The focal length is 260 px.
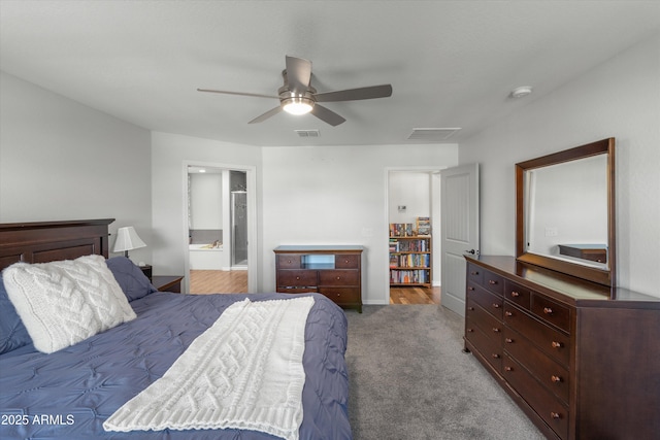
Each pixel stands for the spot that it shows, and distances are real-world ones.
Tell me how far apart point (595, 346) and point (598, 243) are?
787mm

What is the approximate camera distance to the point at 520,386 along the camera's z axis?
6.11ft

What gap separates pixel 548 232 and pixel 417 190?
9.64 ft

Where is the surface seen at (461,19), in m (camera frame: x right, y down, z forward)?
(0.72, -1.10, 1.41)

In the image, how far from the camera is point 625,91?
168 cm

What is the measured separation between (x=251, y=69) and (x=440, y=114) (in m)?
2.02

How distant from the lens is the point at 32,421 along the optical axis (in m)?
0.91

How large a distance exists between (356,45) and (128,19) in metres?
1.28

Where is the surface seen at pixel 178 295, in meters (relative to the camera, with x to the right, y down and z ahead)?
(-1.37, 0.68, 2.33)

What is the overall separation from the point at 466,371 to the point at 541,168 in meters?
1.95

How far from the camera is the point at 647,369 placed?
1367mm

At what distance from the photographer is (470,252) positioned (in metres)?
3.00

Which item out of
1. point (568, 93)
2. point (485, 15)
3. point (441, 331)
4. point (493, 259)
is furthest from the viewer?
point (441, 331)

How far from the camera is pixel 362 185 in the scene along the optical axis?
4094 millimetres

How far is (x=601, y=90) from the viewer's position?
6.00 ft

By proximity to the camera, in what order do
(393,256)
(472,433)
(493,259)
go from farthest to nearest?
(393,256) → (493,259) → (472,433)

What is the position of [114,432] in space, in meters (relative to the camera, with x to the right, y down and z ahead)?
(-0.71, 0.70, 0.85)

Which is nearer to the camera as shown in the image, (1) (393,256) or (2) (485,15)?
(2) (485,15)

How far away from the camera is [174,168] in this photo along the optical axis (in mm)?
3508

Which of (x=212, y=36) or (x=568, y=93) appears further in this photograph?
(x=568, y=93)

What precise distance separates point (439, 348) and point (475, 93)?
2.53 metres

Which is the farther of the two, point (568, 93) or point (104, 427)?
point (568, 93)

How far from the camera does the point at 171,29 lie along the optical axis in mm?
1481
